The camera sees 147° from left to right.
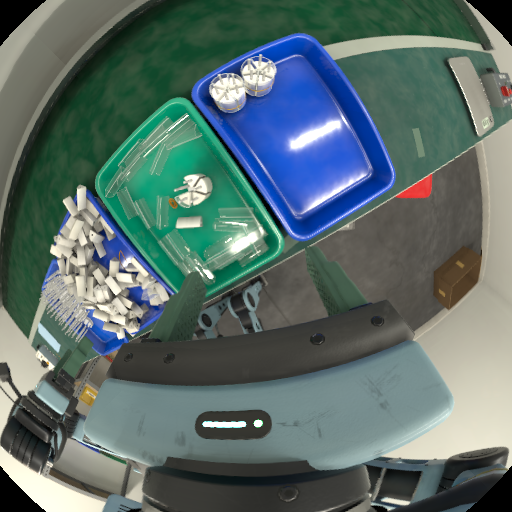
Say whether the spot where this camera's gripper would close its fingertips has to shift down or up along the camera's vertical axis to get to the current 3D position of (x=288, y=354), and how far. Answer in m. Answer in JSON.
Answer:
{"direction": "down", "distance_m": 0.018}

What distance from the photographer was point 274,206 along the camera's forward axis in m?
0.28

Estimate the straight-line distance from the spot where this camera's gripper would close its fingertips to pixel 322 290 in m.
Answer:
0.06

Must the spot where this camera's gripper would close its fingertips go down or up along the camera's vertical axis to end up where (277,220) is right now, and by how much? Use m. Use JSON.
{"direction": "up", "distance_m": 0.070}

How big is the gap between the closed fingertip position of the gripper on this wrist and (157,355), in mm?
101

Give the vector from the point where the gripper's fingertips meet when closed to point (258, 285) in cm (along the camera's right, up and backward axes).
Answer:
(1.6, -15.5, -96.2)

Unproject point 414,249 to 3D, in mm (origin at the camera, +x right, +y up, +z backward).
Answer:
(1213, 50, -1190)

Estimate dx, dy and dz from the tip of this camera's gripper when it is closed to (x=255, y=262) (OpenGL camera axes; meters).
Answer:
(0.001, 0.001, -0.165)

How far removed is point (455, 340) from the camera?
118.0cm

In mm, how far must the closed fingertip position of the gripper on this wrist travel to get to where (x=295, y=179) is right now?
206

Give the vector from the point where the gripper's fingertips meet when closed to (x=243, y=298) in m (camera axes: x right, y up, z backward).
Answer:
(-0.046, -0.153, -0.606)

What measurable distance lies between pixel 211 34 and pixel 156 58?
0.10 metres

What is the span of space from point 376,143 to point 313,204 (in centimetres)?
15.1

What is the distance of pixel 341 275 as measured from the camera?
102mm

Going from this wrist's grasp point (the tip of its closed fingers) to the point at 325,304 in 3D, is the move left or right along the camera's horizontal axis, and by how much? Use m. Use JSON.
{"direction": "right", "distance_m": 0.042}

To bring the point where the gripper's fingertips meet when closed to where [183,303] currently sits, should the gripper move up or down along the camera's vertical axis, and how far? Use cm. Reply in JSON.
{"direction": "down", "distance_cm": 1.8}

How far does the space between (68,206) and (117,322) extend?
10.38 inches

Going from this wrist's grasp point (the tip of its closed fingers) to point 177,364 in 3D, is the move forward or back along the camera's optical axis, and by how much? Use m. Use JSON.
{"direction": "back", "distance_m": 0.096}

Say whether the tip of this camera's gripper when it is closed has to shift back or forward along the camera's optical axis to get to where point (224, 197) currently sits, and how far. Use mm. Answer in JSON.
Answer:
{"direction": "forward", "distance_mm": 154}

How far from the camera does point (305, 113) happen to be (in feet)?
0.82
